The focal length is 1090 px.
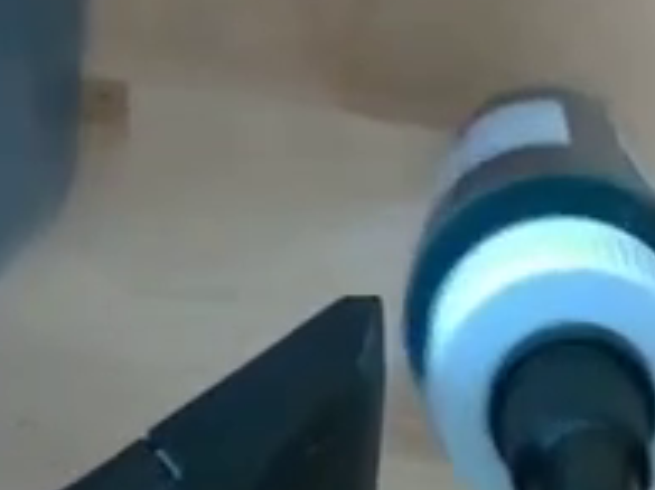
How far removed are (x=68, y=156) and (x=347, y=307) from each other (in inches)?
4.38

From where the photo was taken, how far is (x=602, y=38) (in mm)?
183

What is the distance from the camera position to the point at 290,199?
0.20 m

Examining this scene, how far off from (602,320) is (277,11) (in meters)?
0.11

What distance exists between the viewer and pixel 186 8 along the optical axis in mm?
194

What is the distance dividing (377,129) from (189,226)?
0.04 m

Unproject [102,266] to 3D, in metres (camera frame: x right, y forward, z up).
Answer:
(-0.040, 0.210, -0.004)

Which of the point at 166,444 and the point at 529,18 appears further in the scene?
the point at 529,18

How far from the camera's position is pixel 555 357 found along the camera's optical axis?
0.10 meters

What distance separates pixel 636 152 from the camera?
0.19 m

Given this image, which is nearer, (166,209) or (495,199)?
(495,199)

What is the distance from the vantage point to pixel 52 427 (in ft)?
0.73

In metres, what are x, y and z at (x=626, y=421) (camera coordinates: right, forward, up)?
(0.025, 0.088, -0.014)

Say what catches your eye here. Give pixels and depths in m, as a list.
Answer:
- upright bottle (559,317): 0.098 m

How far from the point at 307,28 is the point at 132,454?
0.414ft

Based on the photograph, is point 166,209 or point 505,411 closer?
point 505,411

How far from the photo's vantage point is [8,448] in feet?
0.74

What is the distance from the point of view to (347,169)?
0.20 meters
